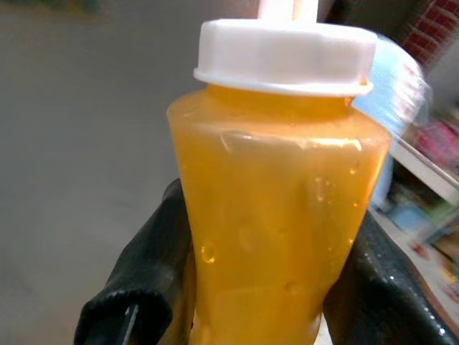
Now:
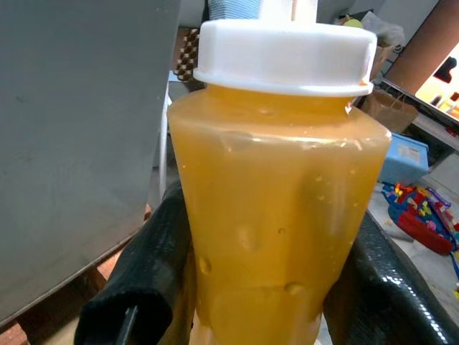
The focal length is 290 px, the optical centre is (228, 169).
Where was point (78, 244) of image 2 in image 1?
[86, 300]
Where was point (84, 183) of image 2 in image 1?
[102, 248]
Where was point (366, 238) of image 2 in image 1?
on the gripper
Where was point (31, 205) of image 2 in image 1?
[35, 270]
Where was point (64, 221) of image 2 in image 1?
[73, 281]
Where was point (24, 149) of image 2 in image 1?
[32, 221]
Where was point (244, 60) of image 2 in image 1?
moved
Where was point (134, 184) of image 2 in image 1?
hidden
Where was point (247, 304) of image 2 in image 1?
moved
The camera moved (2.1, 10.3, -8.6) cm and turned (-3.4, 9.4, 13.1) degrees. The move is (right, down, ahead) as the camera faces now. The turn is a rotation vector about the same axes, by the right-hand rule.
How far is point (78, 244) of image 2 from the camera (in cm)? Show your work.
Same point in image 1: (86, 300)
Lens distortion: small
With the camera's turn undone = (86, 300) rotated by (3.4, -9.4, -13.1) degrees = (62, 326)
Disparity in y = 326 − 244 = 82 px
Pixels from centre = 326 − 169 = 157 px
Depth = (focal length × move down − pixels from centre × move ahead) ÷ disparity = (290 × 10.3 − 157 × (-8.6)) ÷ 82 = (2987 − (-1350.2)) ÷ 82 = 4337.2 ÷ 82 = 52.9 cm
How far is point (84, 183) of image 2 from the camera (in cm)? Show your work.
Same point in image 1: (102, 248)
Lens distortion: small
With the camera's turn undone = (102, 248) rotated by (3.4, -9.4, -13.1) degrees = (66, 269)
Disparity in y = 269 − 183 = 86 px
Pixels from centre = 269 − 169 = 100 px
Depth = (focal length × move down − pixels from centre × move ahead) ÷ disparity = (290 × 10.3 − 100 × (-8.6)) ÷ 86 = (2987 − (-860)) ÷ 86 = 3847 ÷ 86 = 44.7 cm
